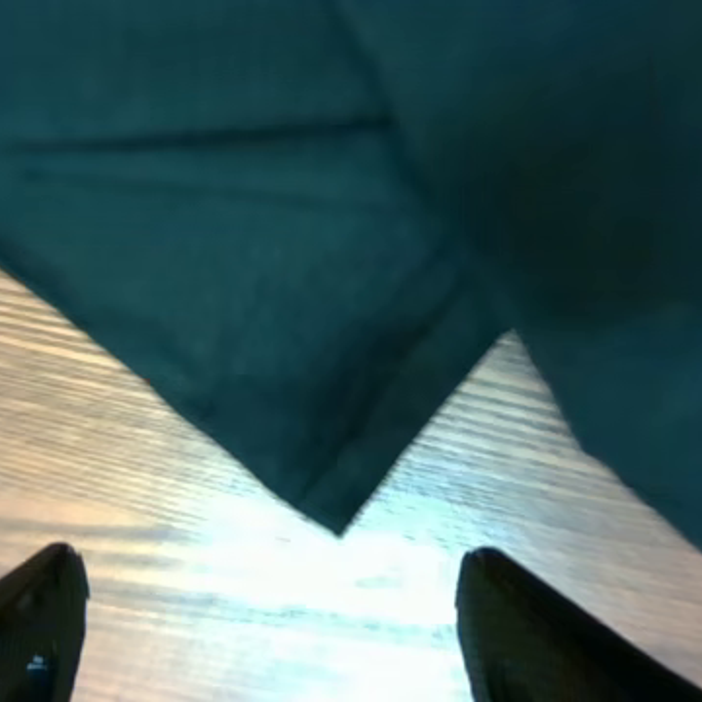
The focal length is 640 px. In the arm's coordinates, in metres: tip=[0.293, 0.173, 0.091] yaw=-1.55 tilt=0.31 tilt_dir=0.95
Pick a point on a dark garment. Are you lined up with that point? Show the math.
Dark garment: at (307, 188)
Going straight down, the gripper lands at: (354, 387)
Error right in the picture ≈ -0.016 m
Error up in the picture ≈ 0.057 m
Picture right, in the arm's axes = (cos(yaw), sin(yaw)) = (cos(-1.55), sin(-1.55)) = (0.021, -1.000)
Picture up, in the arm's axes = (-sin(yaw), cos(yaw)) = (1.000, 0.021)
Move = error right × picture right + error up × picture up = -0.016 × (0.021, -1.000) + 0.057 × (1.000, 0.021) = (0.057, 0.017) m
Goal = tip + move = (0.293, 0.173) + (0.057, 0.017) = (0.350, 0.190) m
Distance to move = √(0.057² + 0.017²) = 0.059 m
Lined up (within 0.02 m)? 0.059 ≥ 0.02, so no
